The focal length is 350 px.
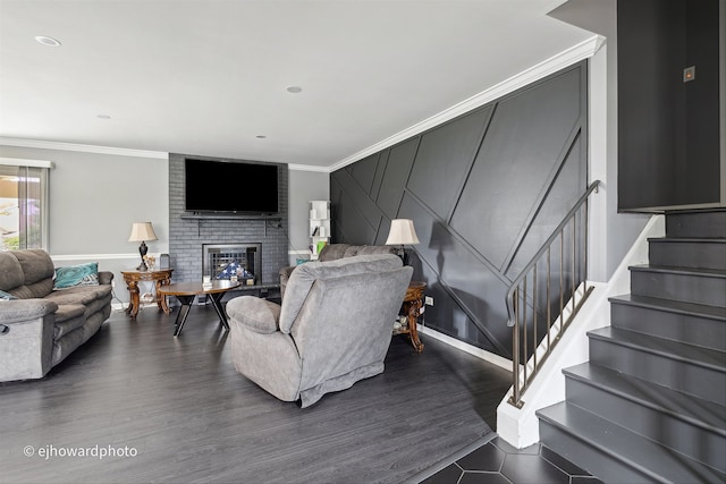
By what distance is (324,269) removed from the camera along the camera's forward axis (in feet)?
7.36

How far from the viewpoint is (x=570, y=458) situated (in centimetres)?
182

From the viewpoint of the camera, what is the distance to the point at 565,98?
266 centimetres

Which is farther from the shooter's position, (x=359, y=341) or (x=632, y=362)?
(x=359, y=341)

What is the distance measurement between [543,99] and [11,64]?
4238 mm

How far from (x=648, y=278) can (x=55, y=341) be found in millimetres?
4550

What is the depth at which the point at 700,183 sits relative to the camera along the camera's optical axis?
221 centimetres

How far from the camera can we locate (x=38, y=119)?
409 centimetres

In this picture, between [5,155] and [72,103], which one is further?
[5,155]

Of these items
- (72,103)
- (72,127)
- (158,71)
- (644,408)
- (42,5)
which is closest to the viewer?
(644,408)

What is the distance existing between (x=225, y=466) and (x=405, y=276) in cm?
163

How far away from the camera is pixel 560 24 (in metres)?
2.30

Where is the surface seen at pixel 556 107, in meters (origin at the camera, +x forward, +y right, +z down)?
(2.72, 1.50, -1.04)

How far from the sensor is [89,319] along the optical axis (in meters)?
3.78

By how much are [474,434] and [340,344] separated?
996mm

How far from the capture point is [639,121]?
247 centimetres

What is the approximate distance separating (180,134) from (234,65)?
2414mm

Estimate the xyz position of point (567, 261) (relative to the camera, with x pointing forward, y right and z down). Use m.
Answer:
(2.65, 1.55, 0.15)

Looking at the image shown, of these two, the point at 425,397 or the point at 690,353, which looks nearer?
the point at 690,353

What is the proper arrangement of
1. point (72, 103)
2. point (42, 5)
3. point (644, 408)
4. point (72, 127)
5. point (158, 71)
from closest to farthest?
point (644, 408)
point (42, 5)
point (158, 71)
point (72, 103)
point (72, 127)

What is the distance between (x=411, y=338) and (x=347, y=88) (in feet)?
8.40

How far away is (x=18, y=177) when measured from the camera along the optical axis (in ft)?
16.3

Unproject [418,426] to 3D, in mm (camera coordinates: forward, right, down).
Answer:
(2141, 335, 1127)
